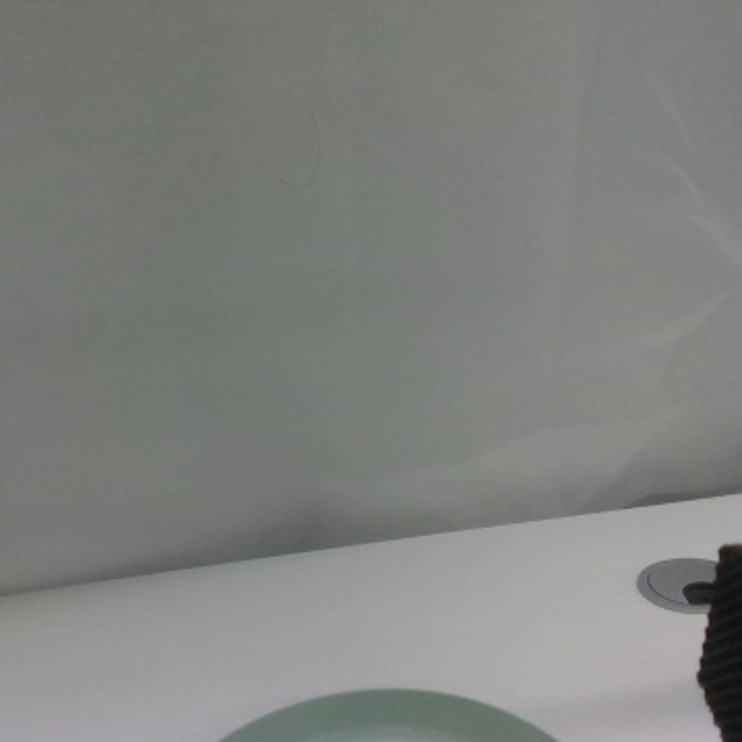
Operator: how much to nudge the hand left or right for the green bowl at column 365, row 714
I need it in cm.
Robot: right 2.6
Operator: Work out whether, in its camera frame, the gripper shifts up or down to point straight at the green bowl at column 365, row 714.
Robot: down
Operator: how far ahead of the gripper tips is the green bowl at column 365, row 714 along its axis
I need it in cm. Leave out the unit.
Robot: 24.3
